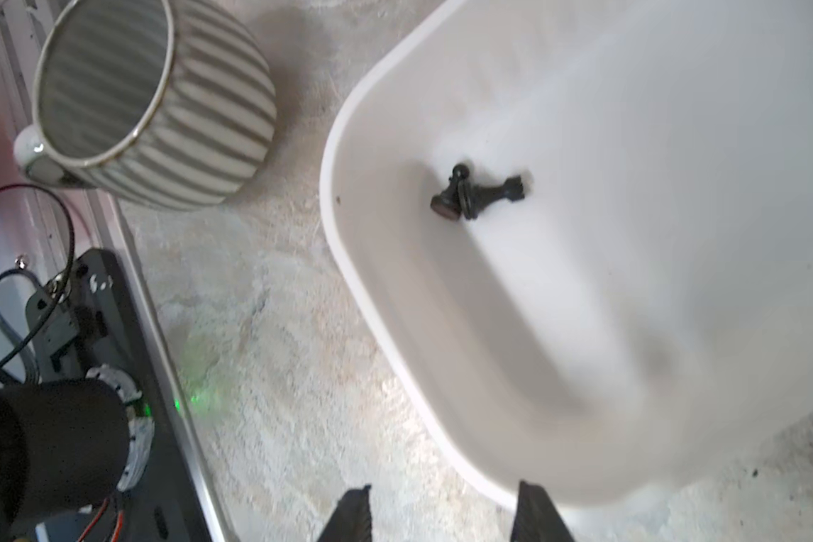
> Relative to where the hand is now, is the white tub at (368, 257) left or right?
left
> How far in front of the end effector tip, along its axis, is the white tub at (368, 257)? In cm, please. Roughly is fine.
10 cm
